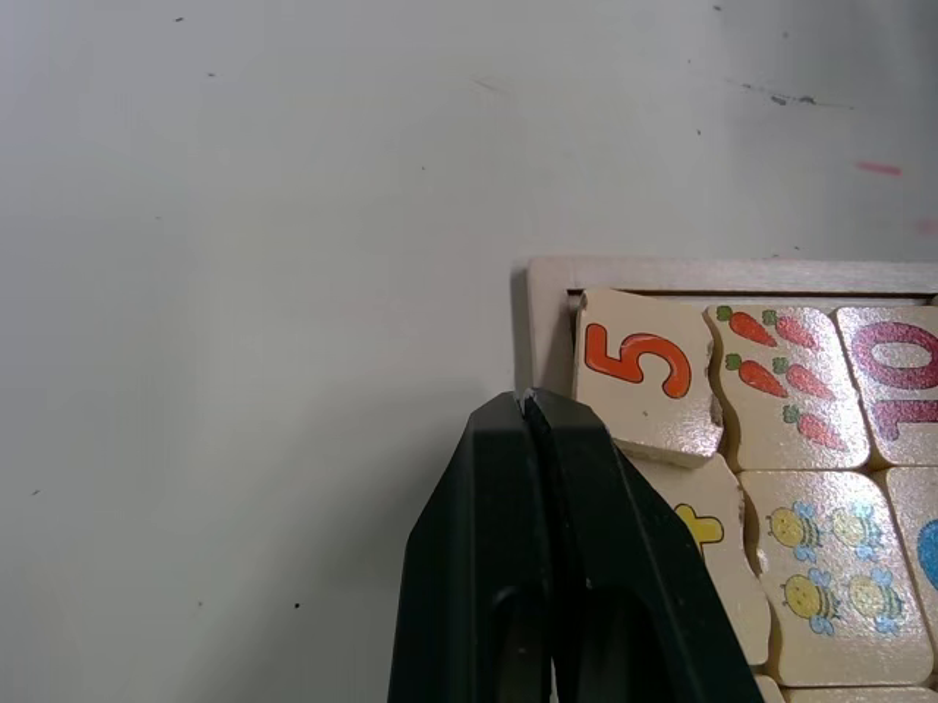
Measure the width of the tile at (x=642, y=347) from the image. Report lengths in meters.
0.028 meters
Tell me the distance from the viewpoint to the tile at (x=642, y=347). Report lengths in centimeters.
11.9 centimeters
